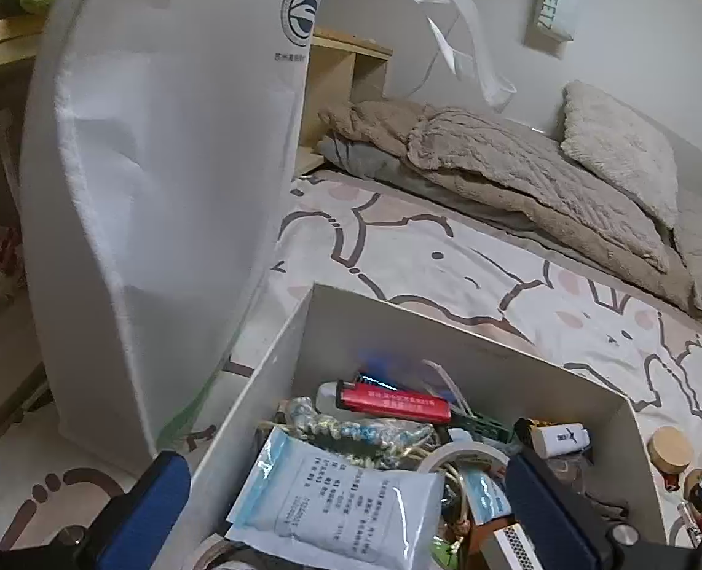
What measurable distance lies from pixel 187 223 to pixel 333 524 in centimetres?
15.3

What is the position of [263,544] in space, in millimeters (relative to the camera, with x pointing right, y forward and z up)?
(-39, 134, -113)

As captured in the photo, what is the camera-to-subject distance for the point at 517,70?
0.933m

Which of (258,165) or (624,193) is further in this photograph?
(624,193)

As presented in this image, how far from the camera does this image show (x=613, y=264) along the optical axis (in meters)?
0.685

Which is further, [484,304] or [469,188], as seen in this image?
[469,188]

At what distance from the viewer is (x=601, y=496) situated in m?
0.172

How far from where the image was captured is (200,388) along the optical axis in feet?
0.737

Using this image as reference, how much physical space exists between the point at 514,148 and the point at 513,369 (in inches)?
25.39

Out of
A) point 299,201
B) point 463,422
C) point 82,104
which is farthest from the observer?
point 299,201

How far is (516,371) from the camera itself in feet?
0.797

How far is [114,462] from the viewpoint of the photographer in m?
0.204

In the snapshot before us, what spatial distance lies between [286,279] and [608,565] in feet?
1.353

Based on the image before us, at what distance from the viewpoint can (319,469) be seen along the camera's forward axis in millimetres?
168

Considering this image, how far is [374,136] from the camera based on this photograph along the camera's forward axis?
75.1 cm

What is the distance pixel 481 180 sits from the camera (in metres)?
0.721

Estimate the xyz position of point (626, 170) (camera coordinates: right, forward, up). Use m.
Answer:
(0.683, 0.733, 0.321)

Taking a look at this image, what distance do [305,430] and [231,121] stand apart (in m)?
0.167

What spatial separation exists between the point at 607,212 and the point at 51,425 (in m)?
0.984

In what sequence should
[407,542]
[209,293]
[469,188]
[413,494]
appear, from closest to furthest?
[407,542] < [413,494] < [209,293] < [469,188]

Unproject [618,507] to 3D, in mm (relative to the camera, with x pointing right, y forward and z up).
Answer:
(176, 165, -133)

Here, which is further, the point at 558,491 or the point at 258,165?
the point at 258,165

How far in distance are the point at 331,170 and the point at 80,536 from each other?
2.575 feet
